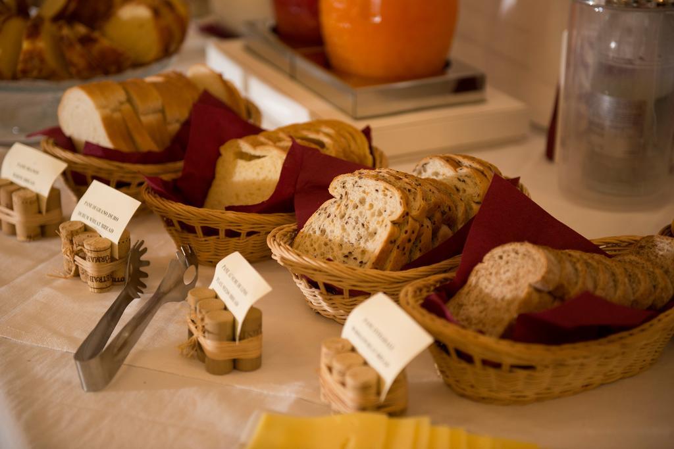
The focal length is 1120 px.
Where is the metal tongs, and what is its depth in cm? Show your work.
Pixel: (129, 334)
Edges: (81, 382), (185, 246)
Span in pixels = √((185 - 81)² + (382 - 246)²) = 171 px
Physical span ≈ 16.7 cm
Depth = focal length · physical span / span in pixels = 1120 · 16.7 / 171 = 109.4 cm
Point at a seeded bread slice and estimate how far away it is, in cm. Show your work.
Pixel: (362, 220)
Edges: (299, 251), (403, 194)
Span in pixels = √((403 - 299)² + (251 - 194)²) = 119 px
Physical span ≈ 11.7 cm
Depth = focal length · physical span / span in pixels = 1120 · 11.7 / 119 = 110.1 cm
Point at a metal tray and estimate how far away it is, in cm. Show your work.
Pixel: (361, 87)
Edges: (247, 47), (484, 99)
Span in pixels = √((484 - 247)² + (99 - 47)²) = 243 px
Physical span ≈ 34.1 cm
Depth = focal length · physical span / span in pixels = 1120 · 34.1 / 243 = 157.2 cm
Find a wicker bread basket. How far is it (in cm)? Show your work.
Pixel: (341, 277)
Edges: (273, 257), (455, 267)
Span in pixels = √((455 - 273)² + (267 - 257)²) = 182 px
Physical span ≈ 17.6 cm
Depth = focal length · physical span / span in pixels = 1120 · 17.6 / 182 = 108.3 cm
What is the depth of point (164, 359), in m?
1.084
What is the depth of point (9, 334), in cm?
112.8
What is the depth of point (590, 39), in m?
1.316
